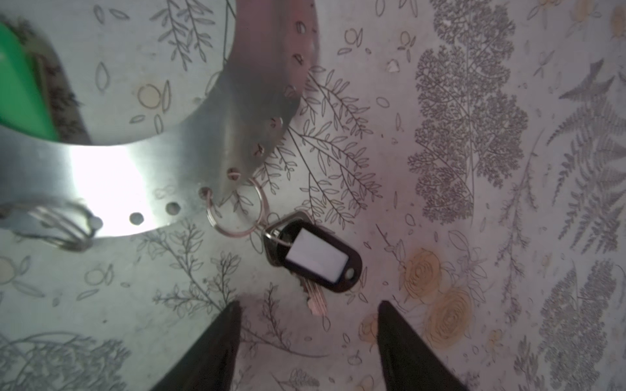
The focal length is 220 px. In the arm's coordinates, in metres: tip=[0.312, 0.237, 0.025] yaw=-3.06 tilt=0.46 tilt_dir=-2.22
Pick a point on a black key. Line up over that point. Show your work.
Black key: pixel (317, 259)
Where the gripper would land: (298, 298)
Gap right in the picture ~ 0.008 m
Gap up in the picture ~ 0.018 m
Picture right, in the arm's axes = (cos(yaw), sin(yaw)) = (cos(-3.06), sin(-3.06)) = (-0.997, -0.082)
Picture up, in the arm's axes = (-sin(yaw), cos(yaw)) = (0.082, -0.997)
Move = gap right * picture right + gap up * picture up = 0.008 * (-0.997, -0.082) + 0.018 * (0.082, -0.997) = (-0.007, -0.019) m
Target = tip + move = (0.312, 0.237) + (-0.007, -0.019) = (0.305, 0.218) m
Distance to move = sqrt((-0.007)**2 + (-0.019)**2) = 0.02025 m
Lined up to begin with (within 0.02 m)? 0.02025 >= 0.02, so no
